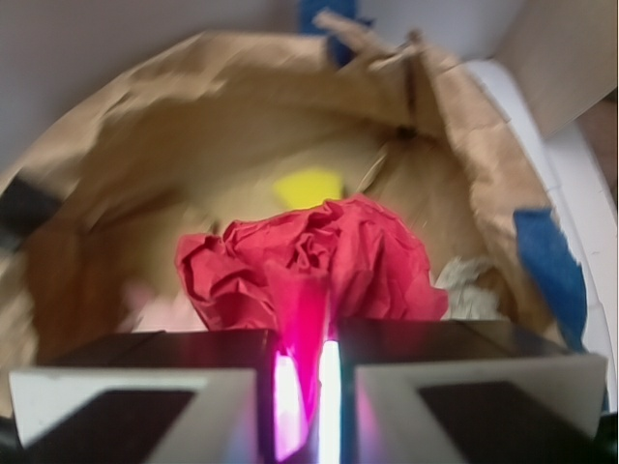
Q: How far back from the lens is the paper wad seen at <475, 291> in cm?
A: 16.6cm
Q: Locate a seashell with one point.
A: not in the image
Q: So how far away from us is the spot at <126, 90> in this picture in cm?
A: 13.6cm
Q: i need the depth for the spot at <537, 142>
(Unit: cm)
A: 20.8cm
